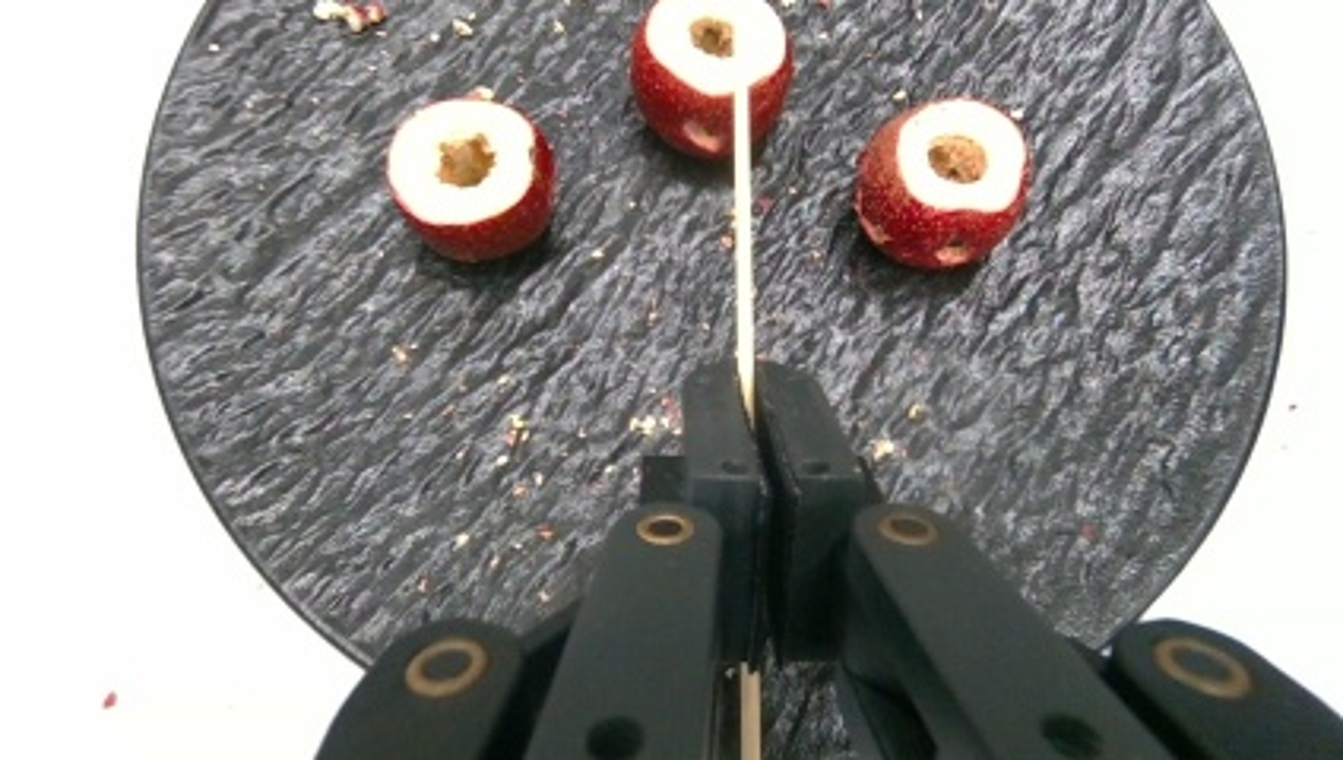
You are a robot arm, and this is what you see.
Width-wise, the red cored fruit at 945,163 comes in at 29 mm.
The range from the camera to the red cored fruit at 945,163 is 126 mm.
